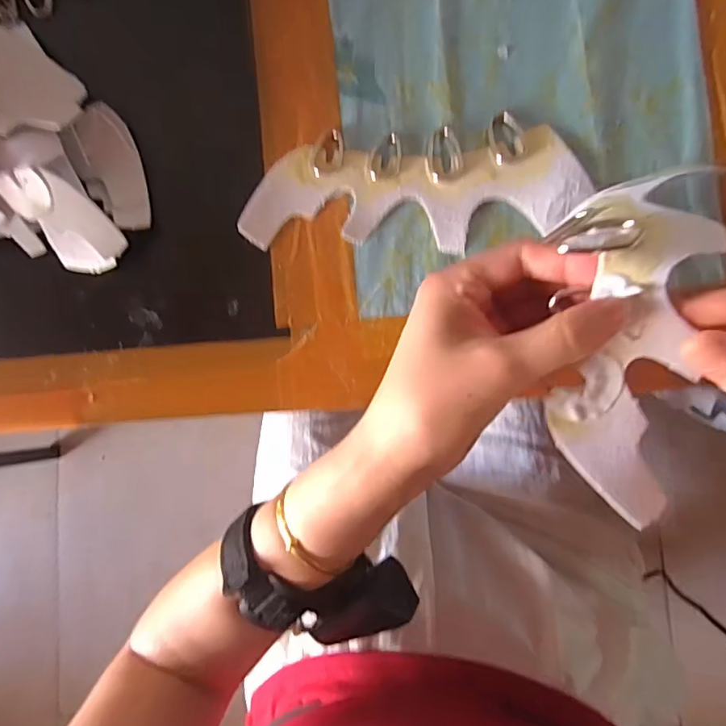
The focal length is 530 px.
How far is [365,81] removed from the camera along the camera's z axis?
0.322 m

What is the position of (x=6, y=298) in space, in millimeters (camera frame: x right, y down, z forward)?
(-236, -43, 353)

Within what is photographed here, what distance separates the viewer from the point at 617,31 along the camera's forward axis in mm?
298

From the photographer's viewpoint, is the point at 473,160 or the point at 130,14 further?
the point at 130,14

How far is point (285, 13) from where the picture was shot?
330mm

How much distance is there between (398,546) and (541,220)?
0.267m

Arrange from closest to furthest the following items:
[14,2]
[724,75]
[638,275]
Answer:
1. [638,275]
2. [724,75]
3. [14,2]

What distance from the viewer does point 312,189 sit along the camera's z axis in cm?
31.9

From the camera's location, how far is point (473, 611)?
38.3 centimetres

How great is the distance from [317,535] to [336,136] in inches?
8.99

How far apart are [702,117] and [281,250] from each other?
0.250 m

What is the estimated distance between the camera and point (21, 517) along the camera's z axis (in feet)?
3.724

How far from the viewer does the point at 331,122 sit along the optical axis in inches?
12.74

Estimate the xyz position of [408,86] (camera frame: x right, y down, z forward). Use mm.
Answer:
(28, -167, 318)

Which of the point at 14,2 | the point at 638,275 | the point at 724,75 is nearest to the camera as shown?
the point at 638,275

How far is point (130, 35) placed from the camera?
1.236ft

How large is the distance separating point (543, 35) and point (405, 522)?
13.97 inches

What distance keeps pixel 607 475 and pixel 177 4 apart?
1.385ft

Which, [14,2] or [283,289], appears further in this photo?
[14,2]

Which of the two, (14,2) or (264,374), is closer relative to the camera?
(264,374)

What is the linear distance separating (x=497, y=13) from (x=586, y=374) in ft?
0.744

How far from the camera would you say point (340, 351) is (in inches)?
12.30

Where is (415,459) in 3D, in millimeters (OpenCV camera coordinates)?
(22, 40, 223)
